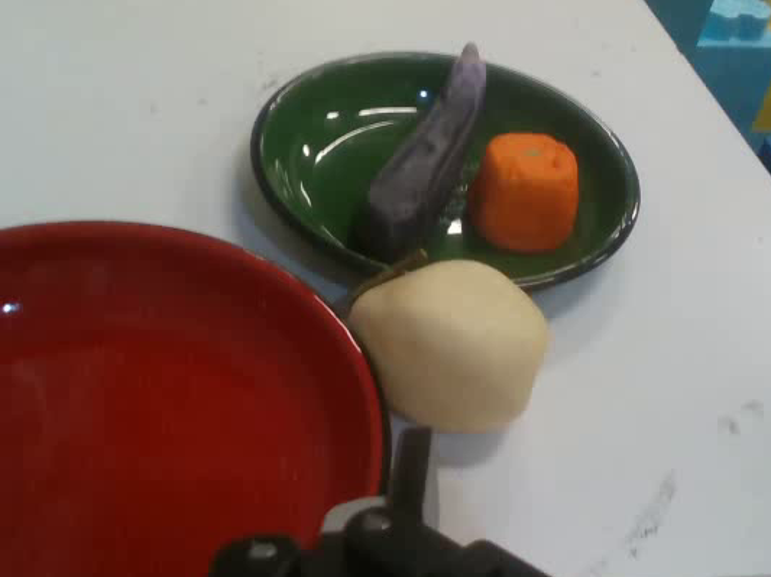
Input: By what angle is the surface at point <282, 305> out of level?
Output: 54 degrees.
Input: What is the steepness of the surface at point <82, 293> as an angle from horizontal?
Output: 28 degrees.
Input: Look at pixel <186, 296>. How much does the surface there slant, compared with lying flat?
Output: 41 degrees.
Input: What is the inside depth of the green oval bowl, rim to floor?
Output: 29 mm.
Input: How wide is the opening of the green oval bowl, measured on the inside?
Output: 212 mm.
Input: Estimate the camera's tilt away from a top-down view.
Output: 46 degrees.
